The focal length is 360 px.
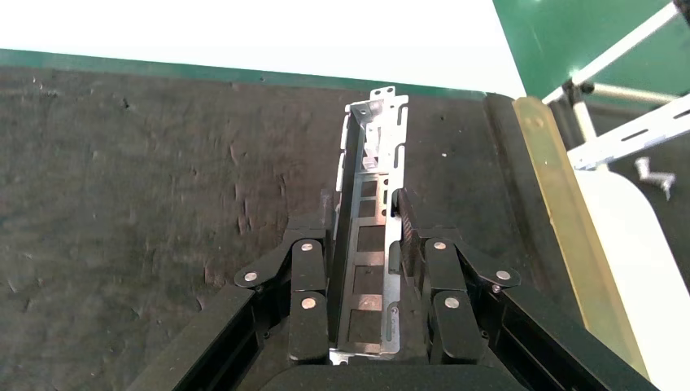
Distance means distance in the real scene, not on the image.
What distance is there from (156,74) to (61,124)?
0.06 metres

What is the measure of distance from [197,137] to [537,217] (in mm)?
233

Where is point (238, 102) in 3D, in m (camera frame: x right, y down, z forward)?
(-0.069, -0.063, 0.228)

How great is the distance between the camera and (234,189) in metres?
0.20

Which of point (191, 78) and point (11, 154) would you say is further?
point (191, 78)

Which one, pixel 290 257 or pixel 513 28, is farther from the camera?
pixel 513 28

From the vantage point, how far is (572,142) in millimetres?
849

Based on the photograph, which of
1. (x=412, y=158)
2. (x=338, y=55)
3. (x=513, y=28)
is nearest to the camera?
(x=412, y=158)

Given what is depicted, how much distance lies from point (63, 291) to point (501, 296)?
0.612ft

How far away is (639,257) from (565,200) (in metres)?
0.13

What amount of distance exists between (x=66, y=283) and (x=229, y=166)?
9.7 centimetres

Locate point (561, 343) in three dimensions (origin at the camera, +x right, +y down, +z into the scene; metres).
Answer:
(0.050, 0.033, 0.082)

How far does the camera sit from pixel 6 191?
171mm

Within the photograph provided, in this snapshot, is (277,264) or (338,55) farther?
(338,55)

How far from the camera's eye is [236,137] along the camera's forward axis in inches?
8.58

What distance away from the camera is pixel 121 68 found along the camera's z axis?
214mm

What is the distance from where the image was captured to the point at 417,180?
0.24 metres

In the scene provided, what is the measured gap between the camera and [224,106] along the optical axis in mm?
224

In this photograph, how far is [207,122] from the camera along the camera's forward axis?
216 millimetres

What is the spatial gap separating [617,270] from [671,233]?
0.82 m

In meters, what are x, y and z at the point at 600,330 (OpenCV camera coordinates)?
(0.161, 0.082, 0.221)

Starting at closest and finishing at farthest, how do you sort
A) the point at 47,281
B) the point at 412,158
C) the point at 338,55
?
the point at 47,281, the point at 412,158, the point at 338,55

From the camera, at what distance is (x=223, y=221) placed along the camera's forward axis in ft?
0.65
